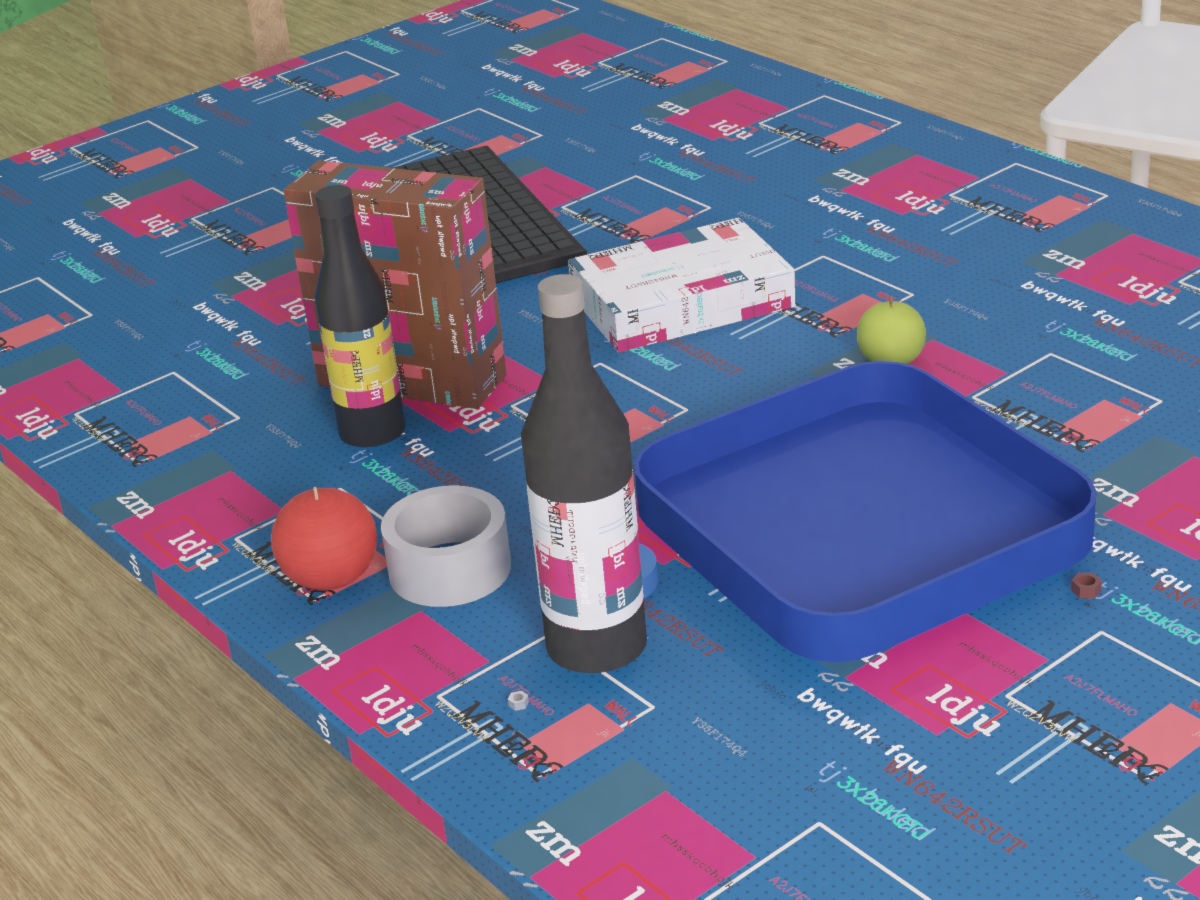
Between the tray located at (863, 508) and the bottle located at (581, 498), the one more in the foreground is the bottle.
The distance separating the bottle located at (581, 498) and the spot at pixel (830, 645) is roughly 0.22 m.
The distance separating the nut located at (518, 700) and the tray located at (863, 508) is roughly 0.35 m.
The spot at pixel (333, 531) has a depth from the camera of 1.56 m.
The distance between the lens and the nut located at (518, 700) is 1.47 m.
